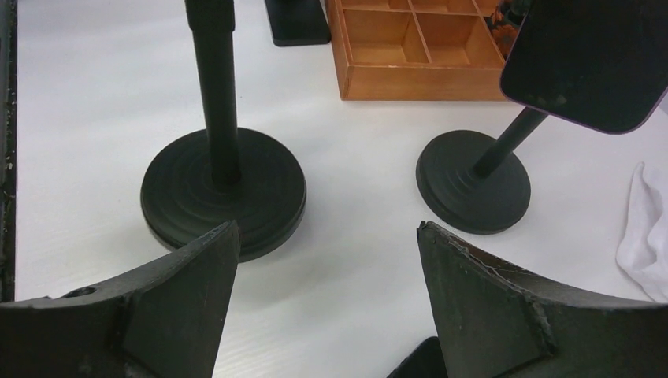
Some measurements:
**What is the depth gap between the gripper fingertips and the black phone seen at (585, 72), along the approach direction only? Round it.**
The black phone seen at (585, 72): 0.07 meters.

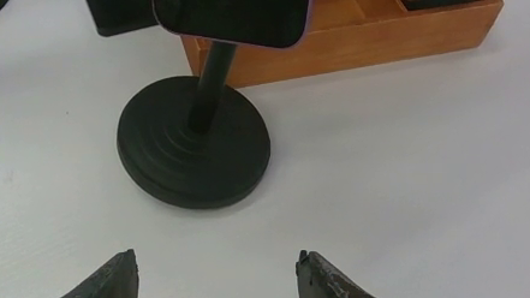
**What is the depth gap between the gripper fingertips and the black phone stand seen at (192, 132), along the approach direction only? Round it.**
The black phone stand seen at (192, 132): 0.20 meters.

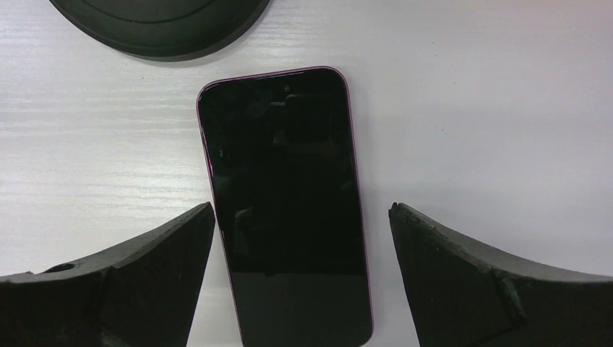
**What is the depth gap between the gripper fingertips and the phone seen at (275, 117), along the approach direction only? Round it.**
The phone seen at (275, 117): 0.03 meters.

